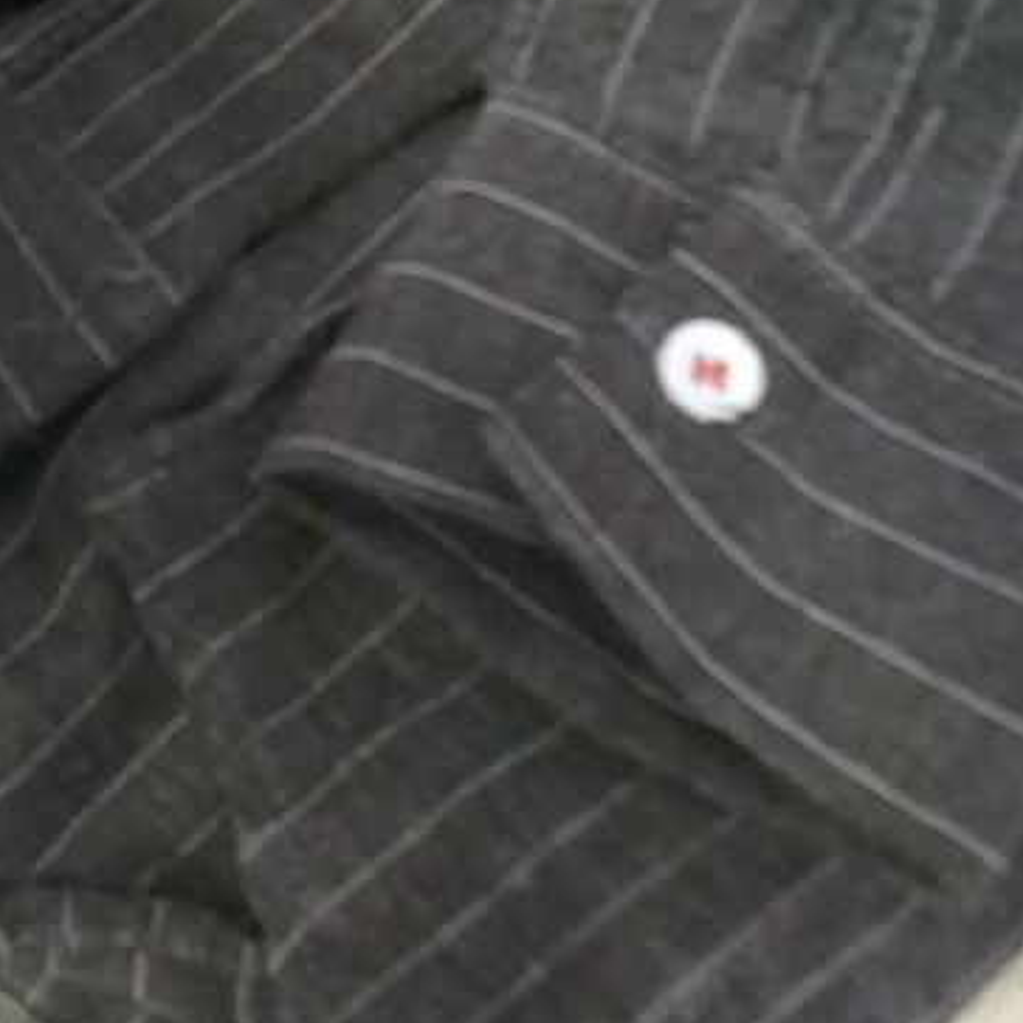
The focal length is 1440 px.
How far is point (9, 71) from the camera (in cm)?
19.3
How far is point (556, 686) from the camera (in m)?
0.151
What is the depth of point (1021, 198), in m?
0.161
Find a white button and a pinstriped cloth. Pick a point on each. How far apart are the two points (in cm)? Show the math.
White button: pixel (714, 367), depth ≈ 15.1 cm
Pinstriped cloth: pixel (181, 548), depth ≈ 16.3 cm
Gap in the image plane ≈ 6.2 cm
Depth gap = 16.3 − 15.1 = 1.2 cm
Total distance = √(gap in the image plane² + depth gap²) = √(6.2² + 1.2²) = 6.3 cm
